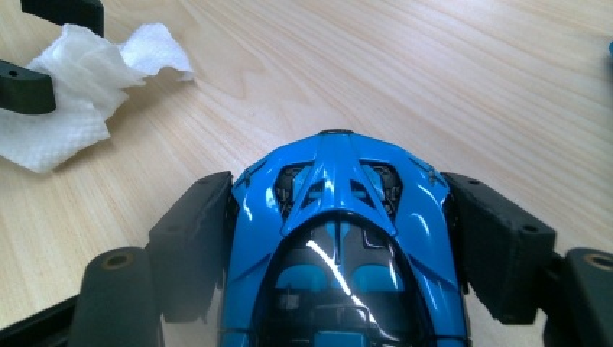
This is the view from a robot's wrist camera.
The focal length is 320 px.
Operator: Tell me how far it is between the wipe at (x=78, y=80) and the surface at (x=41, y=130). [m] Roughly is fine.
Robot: 0.03 metres
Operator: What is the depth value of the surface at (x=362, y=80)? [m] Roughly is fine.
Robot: 0.17 metres
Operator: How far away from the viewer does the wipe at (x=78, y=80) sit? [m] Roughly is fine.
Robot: 0.15 metres
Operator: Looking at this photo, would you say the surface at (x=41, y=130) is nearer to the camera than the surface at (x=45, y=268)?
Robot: No
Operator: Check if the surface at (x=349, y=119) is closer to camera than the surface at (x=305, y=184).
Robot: No
